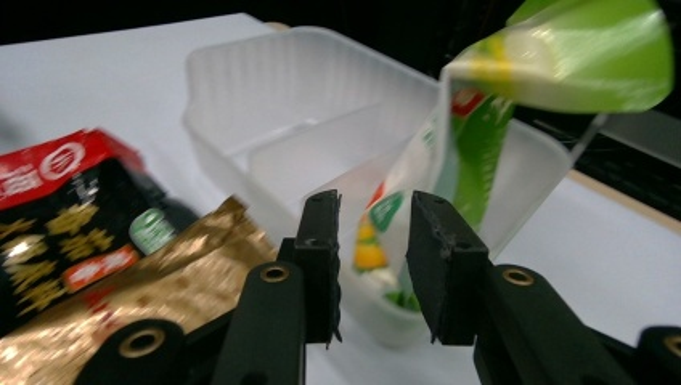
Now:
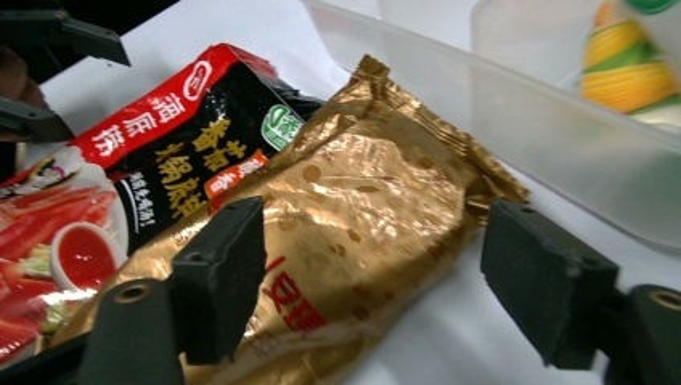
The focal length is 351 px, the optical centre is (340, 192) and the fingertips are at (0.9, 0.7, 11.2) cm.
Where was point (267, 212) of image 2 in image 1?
[144, 310]
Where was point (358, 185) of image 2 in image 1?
[216, 293]
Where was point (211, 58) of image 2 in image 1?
[83, 143]
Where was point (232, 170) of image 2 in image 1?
[94, 262]
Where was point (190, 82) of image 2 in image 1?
[52, 159]
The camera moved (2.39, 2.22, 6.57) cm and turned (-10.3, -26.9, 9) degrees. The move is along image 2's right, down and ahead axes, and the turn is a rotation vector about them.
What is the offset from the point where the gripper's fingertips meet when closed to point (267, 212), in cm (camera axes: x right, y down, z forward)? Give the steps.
Match in image 1: (144, 310)
Lens distortion: small
With the camera's turn undone = (144, 310) rotated by (10.3, 26.9, -9) degrees = (342, 246)
Disparity in x = 342 - 267 = 75 px
Pixels from centre = 342 - 340 = 2 px
Depth = (focal length * move right - pixels from centre * move ahead) / disparity = (351 * 2.39 - 2 * 6.57) / 75 = (838.89 - 13.14) / 75 = 825.75 / 75 = 11.0 cm
Right of the camera = (x - centre x) * depth / focal length = (267 - 340) * 11.0 / 351 = -2.3 cm
Down from the camera = (y - centre y) * depth / focal length = (212 - 192) * 11.0 / 351 = 0.6 cm
From the fingertips = (right, down, depth) - fingertips = (-2.3, 0.6, 11.0) - (0.9, 0.7, 11.2) = (-3.2, -0.1, -0.2) cm
If I closed now, would that point be between the fingertips? maybe
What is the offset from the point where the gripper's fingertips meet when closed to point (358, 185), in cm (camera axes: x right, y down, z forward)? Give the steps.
Match in image 1: (216, 293)
Lens distortion: small
With the camera's turn undone = (216, 293) rotated by (10.3, 26.9, -9) degrees = (398, 228)
Disparity in y = 228 - 185 = 43 px
Pixels from centre = 228 - 192 = 36 px
Depth = (focal length * move down - pixels from centre * move ahead) / disparity = (351 * 2.22 - 36 * 6.57) / 43 = (779.22 - 236.52) / 43 = 542.7 / 43 = 12.6 cm
Right of the camera = (x - centre x) * depth / focal length = (358 - 340) * 12.6 / 351 = 0.6 cm
Down from the camera = (y - centre y) * depth / focal length = (185 - 192) * 12.6 / 351 = -0.3 cm
From the fingertips = (right, down, depth) - fingertips = (0.6, -0.3, 12.6) - (0.9, 0.7, 11.2) = (-0.3, -1.0, 1.4) cm
If I closed now, would that point be between the fingertips? no
